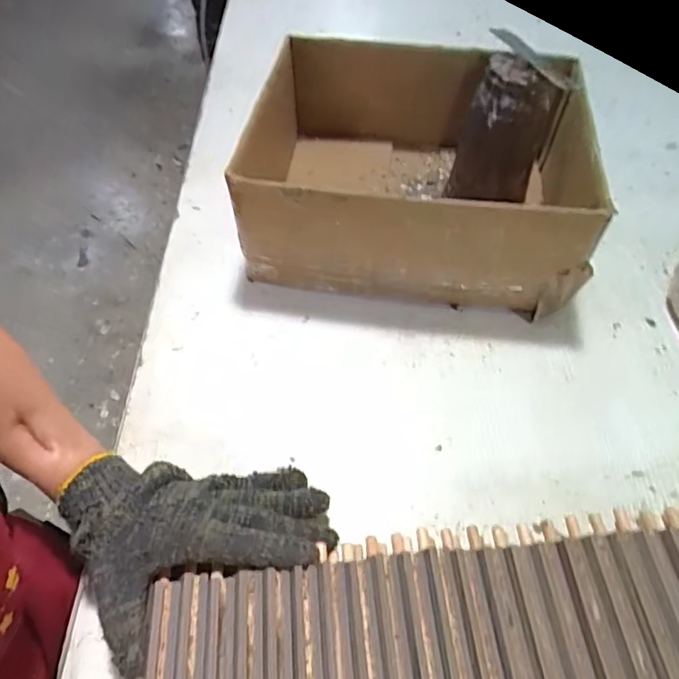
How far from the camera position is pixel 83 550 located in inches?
13.33

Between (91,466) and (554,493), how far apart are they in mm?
347

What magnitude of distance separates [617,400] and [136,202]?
1616 mm

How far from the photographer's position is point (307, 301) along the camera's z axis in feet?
1.733

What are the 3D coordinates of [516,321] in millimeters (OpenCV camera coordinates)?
(169, -17, 515)

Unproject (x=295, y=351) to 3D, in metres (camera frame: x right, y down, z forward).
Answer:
(-0.041, 0.011, 0.499)

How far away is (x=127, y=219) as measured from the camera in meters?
1.704

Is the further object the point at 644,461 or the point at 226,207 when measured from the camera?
the point at 226,207

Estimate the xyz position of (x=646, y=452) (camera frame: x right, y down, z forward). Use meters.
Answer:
(0.252, 0.093, 0.442)

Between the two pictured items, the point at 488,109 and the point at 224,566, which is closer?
the point at 224,566

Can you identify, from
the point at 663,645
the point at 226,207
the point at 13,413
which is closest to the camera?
the point at 663,645

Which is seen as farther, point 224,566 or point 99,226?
point 99,226

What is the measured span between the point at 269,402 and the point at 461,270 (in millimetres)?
207

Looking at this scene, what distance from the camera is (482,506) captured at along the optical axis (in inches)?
16.50

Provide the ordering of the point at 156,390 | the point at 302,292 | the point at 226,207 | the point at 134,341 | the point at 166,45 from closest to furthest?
1. the point at 156,390
2. the point at 302,292
3. the point at 226,207
4. the point at 134,341
5. the point at 166,45

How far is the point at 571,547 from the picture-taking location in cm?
35.1

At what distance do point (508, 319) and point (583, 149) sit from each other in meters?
0.174

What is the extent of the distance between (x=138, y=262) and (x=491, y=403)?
4.775ft

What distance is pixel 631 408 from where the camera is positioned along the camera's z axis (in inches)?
18.33

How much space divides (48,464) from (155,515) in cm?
8.6

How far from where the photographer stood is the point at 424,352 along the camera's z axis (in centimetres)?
49.7

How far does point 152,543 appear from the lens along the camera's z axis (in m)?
0.342

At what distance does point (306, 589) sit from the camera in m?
0.337
